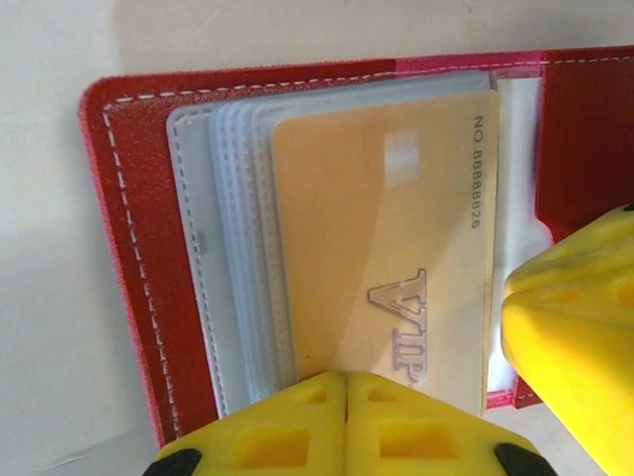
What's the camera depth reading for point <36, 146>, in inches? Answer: 2.7
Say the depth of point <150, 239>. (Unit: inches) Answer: 3.0
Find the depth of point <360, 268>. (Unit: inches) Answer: 3.5
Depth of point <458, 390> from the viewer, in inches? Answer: 4.5
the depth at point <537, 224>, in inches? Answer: 4.6
